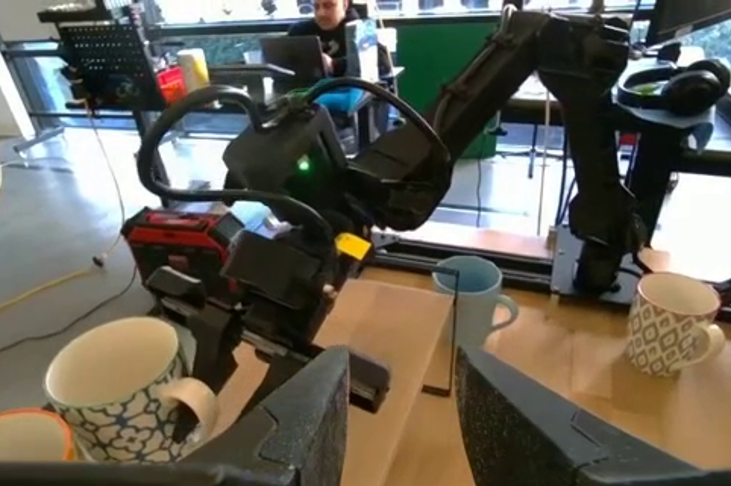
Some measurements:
Prompt: Which side of the frame, right or left, holds the orange-rimmed mug @ column 21, row 433?
Response: left

Prompt: If you push the orange-rimmed mug @ column 21, row 433 toward the centre of the photo, on which side of it are you, left or right?
Response: left

